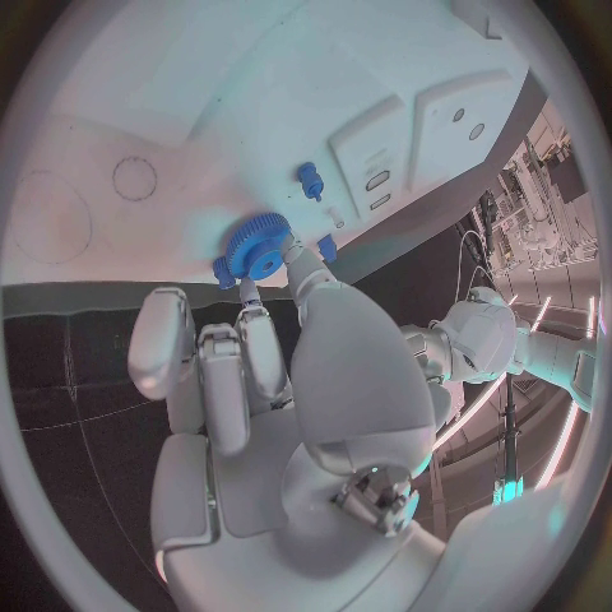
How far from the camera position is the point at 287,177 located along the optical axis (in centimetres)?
10.4

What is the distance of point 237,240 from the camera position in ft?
0.400

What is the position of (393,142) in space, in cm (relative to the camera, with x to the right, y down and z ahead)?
(6.8, -9.5, 9.3)

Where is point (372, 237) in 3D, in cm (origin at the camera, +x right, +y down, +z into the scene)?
(13.0, -9.7, 28.1)

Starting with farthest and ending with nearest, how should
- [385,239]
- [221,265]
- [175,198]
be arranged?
[385,239]
[221,265]
[175,198]

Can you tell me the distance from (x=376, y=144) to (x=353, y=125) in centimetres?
2.3

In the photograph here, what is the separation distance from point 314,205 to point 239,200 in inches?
2.73

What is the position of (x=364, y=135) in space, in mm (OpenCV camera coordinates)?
(40, -85, 83)

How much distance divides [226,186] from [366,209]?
0.143 metres

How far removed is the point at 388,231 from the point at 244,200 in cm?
27.0

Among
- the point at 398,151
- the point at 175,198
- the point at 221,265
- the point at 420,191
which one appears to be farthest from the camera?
the point at 420,191

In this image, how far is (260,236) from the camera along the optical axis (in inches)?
4.94

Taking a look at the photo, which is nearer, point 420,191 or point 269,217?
point 269,217

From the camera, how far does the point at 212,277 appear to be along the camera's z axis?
176mm

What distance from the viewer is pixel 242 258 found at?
133mm

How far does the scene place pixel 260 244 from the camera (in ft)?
0.426

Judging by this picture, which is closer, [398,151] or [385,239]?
[398,151]

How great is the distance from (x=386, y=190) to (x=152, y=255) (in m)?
0.214

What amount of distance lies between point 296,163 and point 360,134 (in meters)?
0.043

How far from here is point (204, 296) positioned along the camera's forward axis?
8.35 inches

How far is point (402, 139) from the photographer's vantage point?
9.3 centimetres

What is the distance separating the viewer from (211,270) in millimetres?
164
